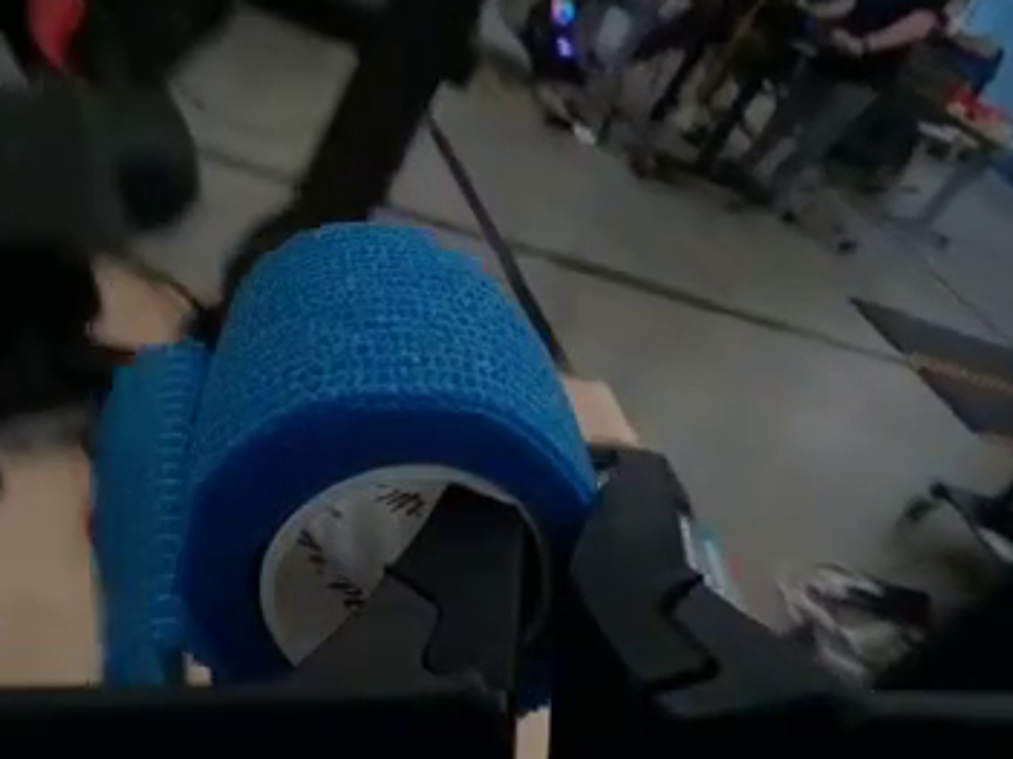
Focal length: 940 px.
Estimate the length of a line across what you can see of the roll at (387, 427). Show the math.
True span: about 4.4 cm
Endpoints: (188, 483), (558, 380)
Span in pixels = sqrt((558 - 188)^2 + (483 - 380)^2) = 384 px
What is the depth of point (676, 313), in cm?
334.1
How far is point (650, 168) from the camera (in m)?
4.565
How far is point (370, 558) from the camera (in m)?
0.101
